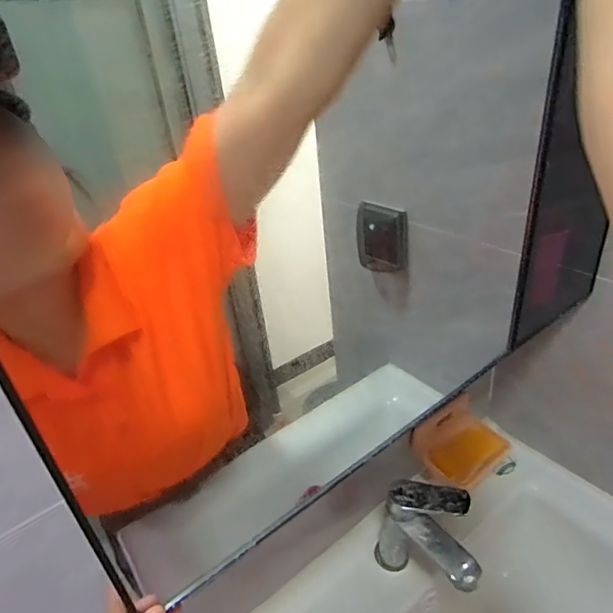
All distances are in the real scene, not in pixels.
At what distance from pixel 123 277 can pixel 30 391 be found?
13.8 centimetres

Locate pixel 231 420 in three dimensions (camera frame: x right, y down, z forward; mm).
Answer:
(-109, 166, 665)

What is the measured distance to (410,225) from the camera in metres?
0.782

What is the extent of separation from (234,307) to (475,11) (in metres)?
1.185

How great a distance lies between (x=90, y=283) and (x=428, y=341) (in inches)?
23.03

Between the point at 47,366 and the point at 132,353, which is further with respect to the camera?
the point at 132,353

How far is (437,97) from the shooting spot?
2.115 ft

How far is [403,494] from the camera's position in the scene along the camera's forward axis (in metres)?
0.558

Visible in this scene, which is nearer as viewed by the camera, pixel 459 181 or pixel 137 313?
pixel 137 313

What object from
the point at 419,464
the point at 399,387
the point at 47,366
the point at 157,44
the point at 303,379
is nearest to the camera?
the point at 47,366

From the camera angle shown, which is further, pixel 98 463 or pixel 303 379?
pixel 303 379

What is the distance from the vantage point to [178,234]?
44.2cm

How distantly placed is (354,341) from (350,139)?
454 mm

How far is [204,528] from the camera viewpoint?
2.441ft

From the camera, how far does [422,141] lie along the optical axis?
69.7 centimetres

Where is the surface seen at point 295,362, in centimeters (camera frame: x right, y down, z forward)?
(-5.4, 28.7, 233.1)

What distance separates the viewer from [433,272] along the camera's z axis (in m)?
0.775

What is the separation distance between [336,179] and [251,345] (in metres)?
0.929

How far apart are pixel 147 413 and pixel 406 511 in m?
0.332

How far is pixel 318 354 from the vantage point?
2306 millimetres

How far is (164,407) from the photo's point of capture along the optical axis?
1.719 feet

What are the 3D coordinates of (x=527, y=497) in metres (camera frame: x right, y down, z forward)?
(0.332, 0.288, 0.688)

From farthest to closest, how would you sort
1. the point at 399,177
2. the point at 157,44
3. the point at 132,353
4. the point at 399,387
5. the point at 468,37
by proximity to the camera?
1. the point at 157,44
2. the point at 399,387
3. the point at 399,177
4. the point at 468,37
5. the point at 132,353
